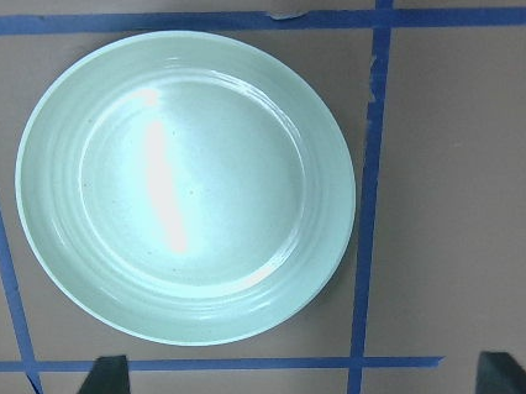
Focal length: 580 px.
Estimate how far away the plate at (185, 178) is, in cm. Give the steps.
True size ≈ 19.4 cm
Edges: (16, 188), (354, 188)
Size in pixels = 354 - 16 = 338 px
Distance = focal length × true size / size in pixels = 580 × 19.4 / 338 = 33.3 cm
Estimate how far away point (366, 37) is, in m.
0.318
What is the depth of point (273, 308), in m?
0.371
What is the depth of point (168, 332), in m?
0.376
